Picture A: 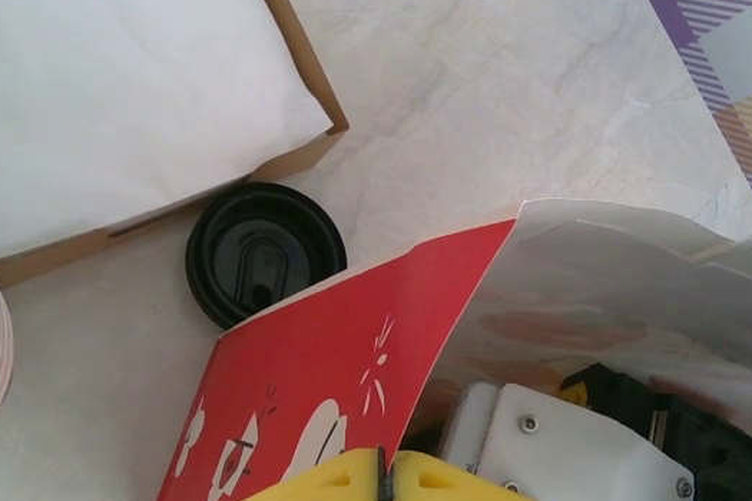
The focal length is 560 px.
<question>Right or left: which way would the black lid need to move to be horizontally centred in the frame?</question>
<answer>right</answer>
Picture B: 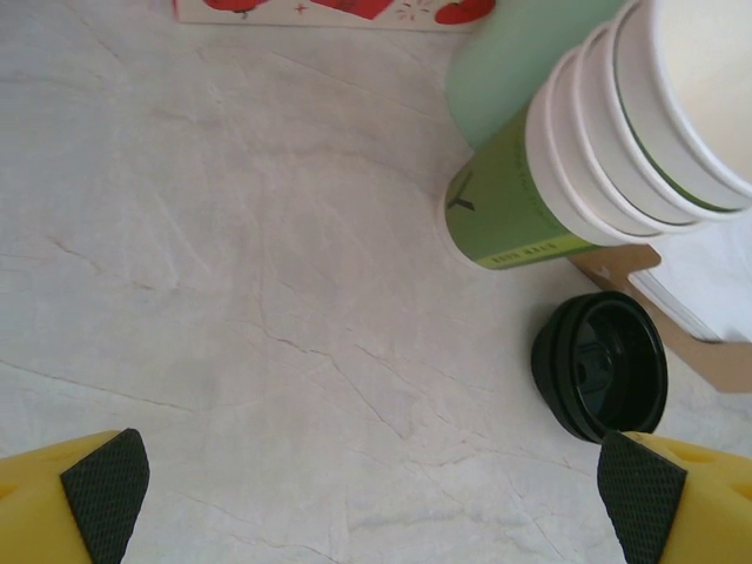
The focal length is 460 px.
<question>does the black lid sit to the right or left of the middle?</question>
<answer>right</answer>
